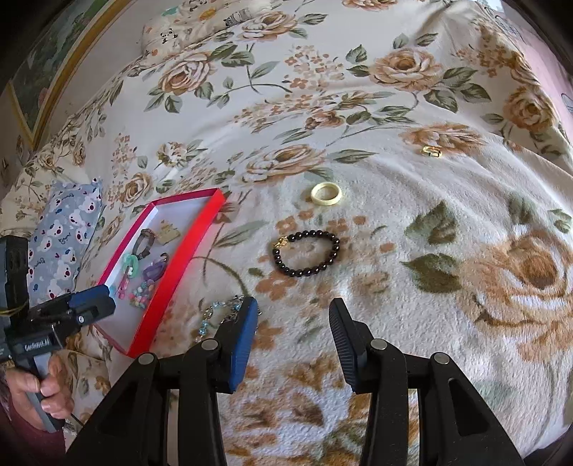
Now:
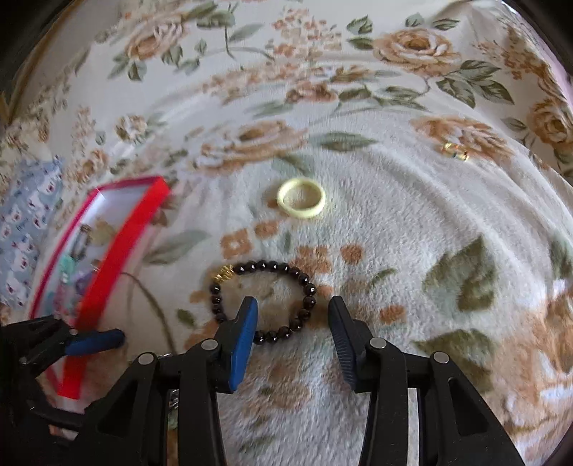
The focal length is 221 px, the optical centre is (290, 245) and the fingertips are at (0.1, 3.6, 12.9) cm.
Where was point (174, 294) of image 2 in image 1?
[245, 260]
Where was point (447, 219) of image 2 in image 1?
[419, 195]
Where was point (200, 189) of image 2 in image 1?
[253, 196]
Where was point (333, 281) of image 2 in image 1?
[349, 234]
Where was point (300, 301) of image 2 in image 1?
[330, 248]
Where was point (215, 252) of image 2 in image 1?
[273, 231]
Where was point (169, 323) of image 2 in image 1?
[242, 278]
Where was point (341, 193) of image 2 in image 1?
[351, 188]
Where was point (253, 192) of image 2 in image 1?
[294, 194]
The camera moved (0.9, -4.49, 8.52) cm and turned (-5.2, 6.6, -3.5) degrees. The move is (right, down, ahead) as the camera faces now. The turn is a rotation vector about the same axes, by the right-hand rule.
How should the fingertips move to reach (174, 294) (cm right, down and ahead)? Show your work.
Same point in image 1: (245, 260)
Lens distortion: too large to triangulate
Depth ≈ 14.5 cm
Right of the camera ≈ -8.6 cm
Down from the camera ≈ 3.6 cm
From the fingertips = (right, down, depth) - fingertips = (-8.6, 3.6, 14.5) - (0.1, 3.6, 12.9) = (-8.7, 0.0, 1.6) cm
Would closing now pinch that exact spot? no
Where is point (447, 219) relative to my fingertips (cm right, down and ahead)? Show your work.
Same point in image 1: (419, 195)
Lens distortion: large, but it mostly cancels out here
Without the rotation = (419, 195) rotated by (5.2, -6.6, 3.5) degrees = (393, 184)
Shift in x = 393 - 447 = -54 px
Pixels from centre = 393 - 290 = 103 px
Depth = (focal length × move right - pixels from centre × move ahead) / shift = (221 × 0.9 - 103 × 8.52) / (-54) = (198.9 - 877.56) / (-54) = -678.66 / (-54) = 12.6 cm
Right of the camera ≈ 11.1 cm
Down from the camera ≈ -1.8 cm
From the fingertips = (right, down, depth) - fingertips = (11.1, -1.8, 12.6) - (0.1, 3.6, 12.9) = (11.0, -5.4, -0.3) cm
Would closing now pinch that exact spot? no
